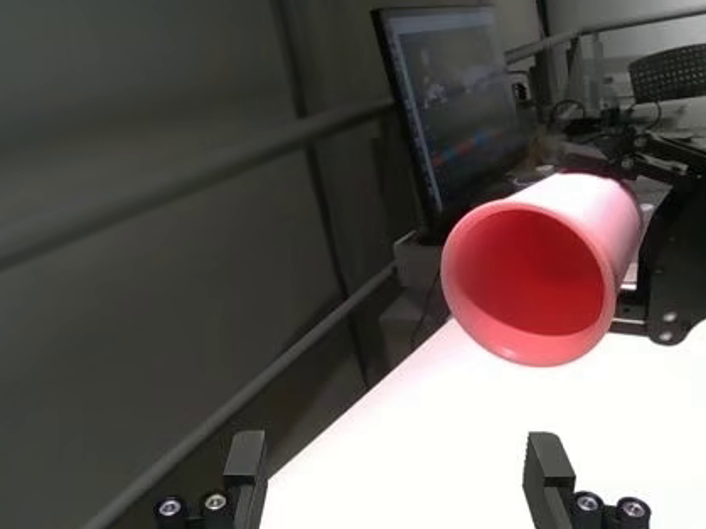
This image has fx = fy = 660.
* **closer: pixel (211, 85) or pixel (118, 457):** Pixel (118, 457).
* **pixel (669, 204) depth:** 29.1 cm.
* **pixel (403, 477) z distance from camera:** 54.1 cm.
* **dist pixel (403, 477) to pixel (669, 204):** 33.7 cm.
